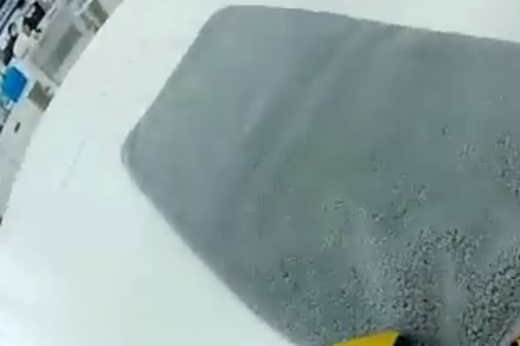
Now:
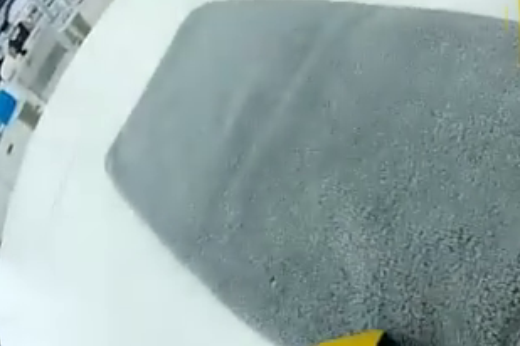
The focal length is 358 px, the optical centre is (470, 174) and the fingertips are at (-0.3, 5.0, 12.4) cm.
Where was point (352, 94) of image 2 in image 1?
[369, 108]
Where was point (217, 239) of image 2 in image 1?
[232, 233]
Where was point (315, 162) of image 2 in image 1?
[331, 168]
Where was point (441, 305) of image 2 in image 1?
[440, 302]
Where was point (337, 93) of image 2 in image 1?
[355, 106]
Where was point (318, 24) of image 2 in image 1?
[340, 39]
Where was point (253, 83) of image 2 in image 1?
[273, 90]
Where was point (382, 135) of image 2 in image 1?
[396, 147]
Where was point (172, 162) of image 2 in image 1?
[189, 157]
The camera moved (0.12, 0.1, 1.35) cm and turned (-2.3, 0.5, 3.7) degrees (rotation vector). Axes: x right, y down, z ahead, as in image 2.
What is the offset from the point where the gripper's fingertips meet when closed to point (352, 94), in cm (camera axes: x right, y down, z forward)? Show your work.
Same point in image 1: (369, 108)
Lens distortion: too large to triangulate
Depth by eye ≈ 15.6 cm
Right of the camera ≈ -5.4 cm
Down from the camera ≈ -3.7 cm
Offset = (right, down, depth) - fingertips = (-5.4, -3.7, 15.6) - (-0.3, 5.0, 12.4) = (-5.1, -8.7, 3.2) cm
Between the fingers? no
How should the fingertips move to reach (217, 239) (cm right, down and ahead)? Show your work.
Same point in image 1: (232, 233)
Lens distortion: too large to triangulate
Depth by eye ≈ 13.2 cm
Right of the camera ≈ -11.6 cm
Down from the camera ≈ 3.0 cm
Offset = (right, down, depth) - fingertips = (-11.6, 3.0, 13.2) - (-0.3, 5.0, 12.4) = (-11.3, -2.0, 0.8) cm
Between the fingers? no
